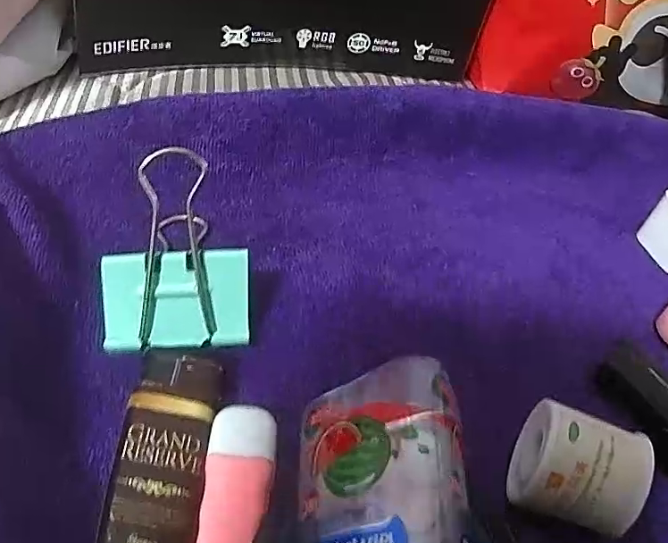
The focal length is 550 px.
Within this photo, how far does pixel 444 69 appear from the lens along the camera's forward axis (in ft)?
0.959

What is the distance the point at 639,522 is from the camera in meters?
0.131

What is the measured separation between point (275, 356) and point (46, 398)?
0.209ft

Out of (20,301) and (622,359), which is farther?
(622,359)

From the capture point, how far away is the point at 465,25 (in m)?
0.272

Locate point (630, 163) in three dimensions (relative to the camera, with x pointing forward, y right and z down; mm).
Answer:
(246, 146, -61)

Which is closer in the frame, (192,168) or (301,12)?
(192,168)

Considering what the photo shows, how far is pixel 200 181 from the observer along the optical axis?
0.182 m

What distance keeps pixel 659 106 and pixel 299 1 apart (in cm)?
22.5

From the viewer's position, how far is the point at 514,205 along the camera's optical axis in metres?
0.218

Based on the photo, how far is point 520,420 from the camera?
14.9 cm

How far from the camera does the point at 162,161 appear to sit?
17.5 centimetres

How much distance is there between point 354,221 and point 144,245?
72 mm

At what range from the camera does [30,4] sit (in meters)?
0.207

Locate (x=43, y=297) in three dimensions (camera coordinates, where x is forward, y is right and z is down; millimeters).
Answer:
(140, -82, 4)

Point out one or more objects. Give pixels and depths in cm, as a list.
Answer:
- mint-green binder clip (176, 298): 14.5 cm
- pale cap (242, 431): 12.3 cm
- watermelon label (384, 530): 9.0 cm
- small white paper roll (580, 468): 11.4 cm
- purple terry towel (393, 218): 19.9 cm

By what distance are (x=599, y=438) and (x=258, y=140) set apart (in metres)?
0.143

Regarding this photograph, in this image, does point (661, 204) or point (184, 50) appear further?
point (184, 50)
